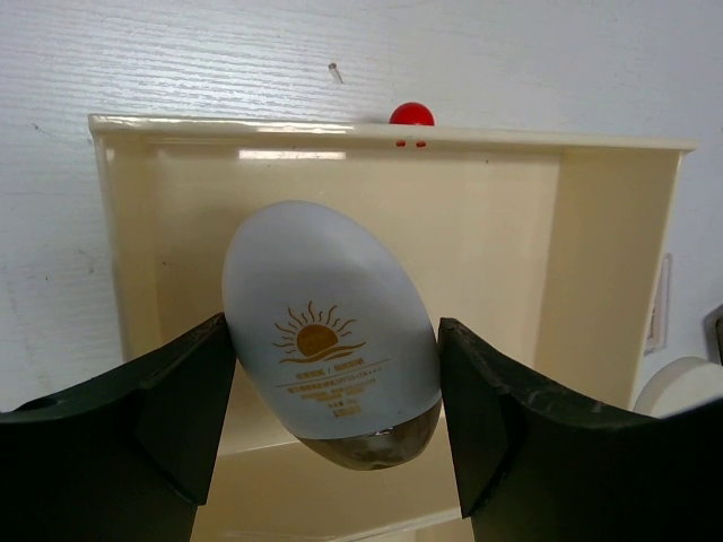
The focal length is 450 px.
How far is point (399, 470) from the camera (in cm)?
22.4
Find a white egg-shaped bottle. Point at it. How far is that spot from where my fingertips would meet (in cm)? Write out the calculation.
Where the fingertips would meet: pixel (337, 325), depth ≈ 14.9 cm
White egg-shaped bottle: pixel (332, 333), depth ≈ 12.2 cm
Forward = object depth − fingertip depth = 12.2 − 14.9 = -2.7 cm
Right of the fingertips ≈ 0.0 cm
Down from the fingertips ≈ -0.1 cm
Distance = √(forward² + right² + down²) = √((-2.7)² + 0.0² + (-0.1)²) = 2.7 cm
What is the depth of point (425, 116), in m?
0.20
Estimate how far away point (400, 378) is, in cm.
12.3
